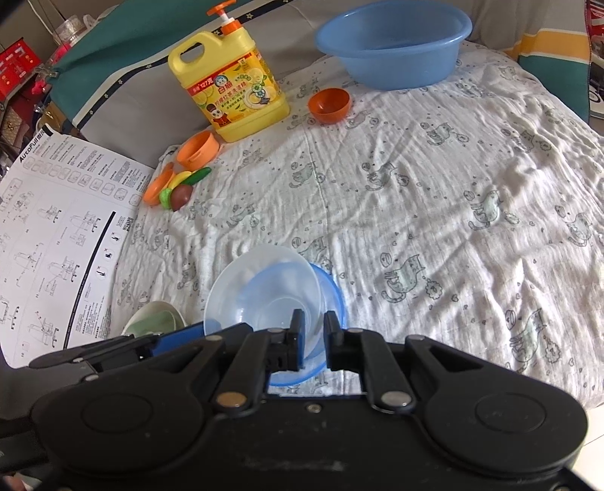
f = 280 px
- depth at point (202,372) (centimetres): 6.7
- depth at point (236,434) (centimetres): 4.5
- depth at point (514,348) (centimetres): 16.7
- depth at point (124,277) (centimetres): 45.4
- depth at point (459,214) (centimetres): 24.3
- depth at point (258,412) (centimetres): 5.2
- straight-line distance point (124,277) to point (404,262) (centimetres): 49.5
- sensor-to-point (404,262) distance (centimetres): 24.8
